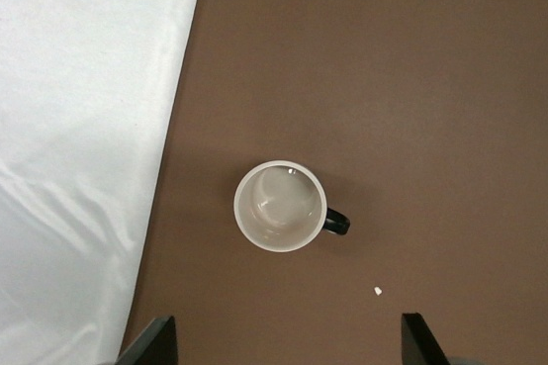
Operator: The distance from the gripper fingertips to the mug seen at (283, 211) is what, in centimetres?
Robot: 31.5 cm
